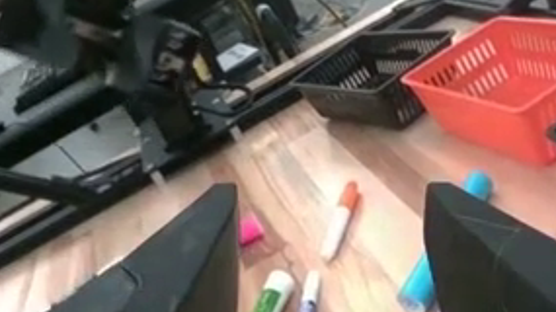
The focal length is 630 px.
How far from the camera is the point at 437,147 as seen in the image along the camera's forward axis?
52.8cm

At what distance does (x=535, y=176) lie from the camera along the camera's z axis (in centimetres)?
43.4

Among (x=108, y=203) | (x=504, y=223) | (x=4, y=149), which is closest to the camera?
(x=504, y=223)

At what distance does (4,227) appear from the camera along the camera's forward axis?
2.686 feet

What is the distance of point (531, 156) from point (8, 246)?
0.597m

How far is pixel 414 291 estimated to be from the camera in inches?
14.95

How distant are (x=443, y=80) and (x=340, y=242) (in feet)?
0.577

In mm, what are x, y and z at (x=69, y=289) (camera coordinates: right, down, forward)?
(-201, 127, 621)

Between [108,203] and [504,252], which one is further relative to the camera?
[108,203]

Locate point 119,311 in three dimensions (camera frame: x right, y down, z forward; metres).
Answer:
(-0.016, 0.015, 0.065)

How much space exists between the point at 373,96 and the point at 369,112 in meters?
0.033

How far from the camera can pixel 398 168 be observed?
0.526m

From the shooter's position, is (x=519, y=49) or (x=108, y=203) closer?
(x=519, y=49)

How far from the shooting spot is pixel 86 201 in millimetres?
753

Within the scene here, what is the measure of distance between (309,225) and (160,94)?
30.2 cm

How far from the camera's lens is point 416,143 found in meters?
0.546

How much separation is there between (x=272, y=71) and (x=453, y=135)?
0.378 m

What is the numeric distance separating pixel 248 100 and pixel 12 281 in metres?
0.342

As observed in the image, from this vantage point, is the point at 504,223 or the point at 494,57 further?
the point at 494,57

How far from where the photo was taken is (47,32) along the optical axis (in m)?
0.434

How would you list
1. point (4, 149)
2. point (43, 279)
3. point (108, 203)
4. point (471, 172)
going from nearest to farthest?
1. point (471, 172)
2. point (43, 279)
3. point (108, 203)
4. point (4, 149)

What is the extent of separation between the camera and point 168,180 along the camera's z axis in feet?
2.445

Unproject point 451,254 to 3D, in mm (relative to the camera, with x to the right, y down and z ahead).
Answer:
(25, 14, 95)
